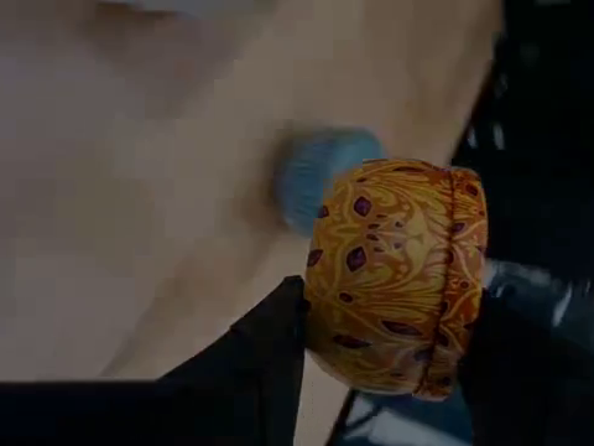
Question: camera to the point at (180, 92) distance pls
Report lengths in cm.
Answer: 16.5 cm

Question: Find the depth of the orange patterned tin at pixel (394, 279). Report lengths in cm.
Answer: 8.4 cm

Question: In this picture, how far from the camera is the point at (500, 61)? Report lengths in cm.
Answer: 53.1 cm

Question: Does the camera see the point at (133, 143) at a greater distance than the point at (400, 238)? (yes/no)
Answer: Yes

Question: Depth estimate for the point at (381, 100), please. Report lengths in cm.
Answer: 28.9 cm

Question: Find the distance between the point at (491, 406) and the camera. Report lengths in cm.
Answer: 7.5 cm

Question: What distance separates the orange patterned tin at pixel (394, 279) from the point at (491, 406)? Report lengths in cm.
Answer: 3.1 cm

Question: What distance separates the point at (500, 61) from the point at (180, 92)? Report lengths in cm.
Answer: 52.1 cm

